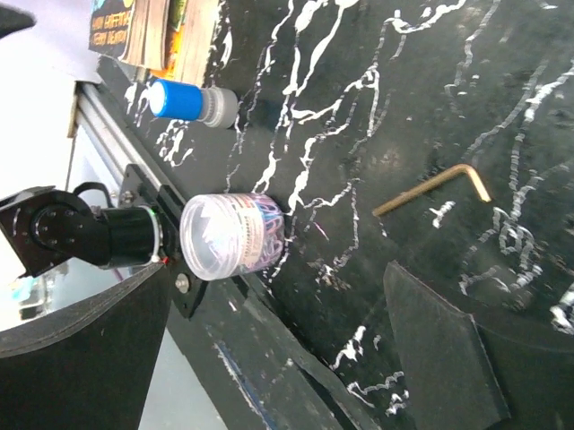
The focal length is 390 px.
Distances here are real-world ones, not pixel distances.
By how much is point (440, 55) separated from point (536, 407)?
0.182 m

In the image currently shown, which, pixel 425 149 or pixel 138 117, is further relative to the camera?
pixel 138 117

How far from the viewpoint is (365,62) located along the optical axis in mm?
231

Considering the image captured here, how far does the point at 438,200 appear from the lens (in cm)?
20.4

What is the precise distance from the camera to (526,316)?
177mm

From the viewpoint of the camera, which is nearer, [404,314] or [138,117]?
[404,314]

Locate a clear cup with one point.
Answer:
[230,236]

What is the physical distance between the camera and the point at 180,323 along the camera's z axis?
15.91 inches

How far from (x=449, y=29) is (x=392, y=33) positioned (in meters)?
0.033

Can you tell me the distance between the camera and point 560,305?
0.168 meters

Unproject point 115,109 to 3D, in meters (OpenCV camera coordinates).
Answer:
(-0.222, -0.136, 0.500)

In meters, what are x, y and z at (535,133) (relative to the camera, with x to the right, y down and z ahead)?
(0.110, -0.036, 0.171)

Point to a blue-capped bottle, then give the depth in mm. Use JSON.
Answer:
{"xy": [190, 101], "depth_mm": 290}

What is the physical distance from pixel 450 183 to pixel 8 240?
32.6 cm

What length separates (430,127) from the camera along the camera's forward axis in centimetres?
20.5

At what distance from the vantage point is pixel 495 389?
0.237ft

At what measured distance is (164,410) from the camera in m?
0.440

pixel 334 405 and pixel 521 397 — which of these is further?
pixel 334 405

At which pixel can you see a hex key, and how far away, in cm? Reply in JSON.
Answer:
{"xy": [432, 186], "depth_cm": 20.5}
